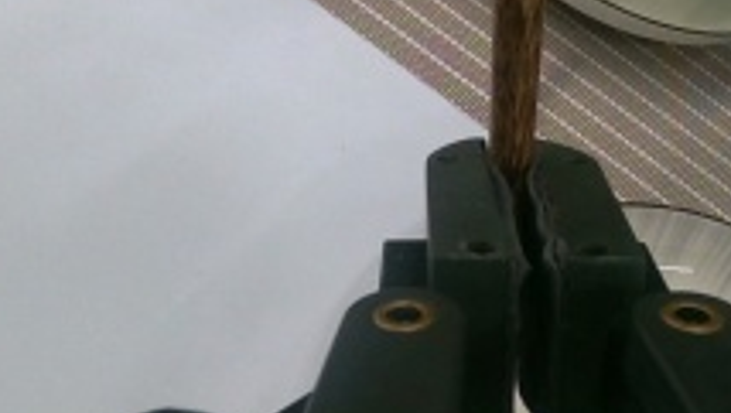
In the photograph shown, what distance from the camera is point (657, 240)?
0.23 m

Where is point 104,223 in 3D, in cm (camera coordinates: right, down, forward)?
(-7.6, 0.5, 22.9)

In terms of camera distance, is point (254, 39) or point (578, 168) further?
point (254, 39)

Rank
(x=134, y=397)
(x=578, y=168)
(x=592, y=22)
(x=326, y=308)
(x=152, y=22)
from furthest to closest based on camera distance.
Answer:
(x=592, y=22) > (x=152, y=22) > (x=326, y=308) > (x=134, y=397) > (x=578, y=168)

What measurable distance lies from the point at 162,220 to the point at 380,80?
0.307 ft

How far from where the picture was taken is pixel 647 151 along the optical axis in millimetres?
283

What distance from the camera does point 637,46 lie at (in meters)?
0.31

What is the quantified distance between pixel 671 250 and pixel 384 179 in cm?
9.8

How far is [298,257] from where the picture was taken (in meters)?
0.23

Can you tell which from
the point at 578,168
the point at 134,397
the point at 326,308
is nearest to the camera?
the point at 578,168

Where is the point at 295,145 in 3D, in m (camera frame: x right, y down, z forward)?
(-0.023, -0.021, 0.254)

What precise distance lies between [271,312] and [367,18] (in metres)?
0.12

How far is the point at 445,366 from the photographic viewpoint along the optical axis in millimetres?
69

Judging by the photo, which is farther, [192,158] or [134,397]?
[192,158]

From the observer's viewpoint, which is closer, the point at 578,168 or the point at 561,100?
the point at 578,168

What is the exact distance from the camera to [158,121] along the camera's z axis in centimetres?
24.9

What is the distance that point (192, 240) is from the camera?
232mm

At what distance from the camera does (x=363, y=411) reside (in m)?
0.06

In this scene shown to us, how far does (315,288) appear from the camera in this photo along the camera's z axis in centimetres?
23.2

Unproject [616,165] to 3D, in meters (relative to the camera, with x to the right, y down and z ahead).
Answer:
(0.097, -0.016, 0.276)

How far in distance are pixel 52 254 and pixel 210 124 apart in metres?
0.06

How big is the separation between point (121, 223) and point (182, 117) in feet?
0.14

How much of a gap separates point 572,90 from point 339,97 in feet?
0.31
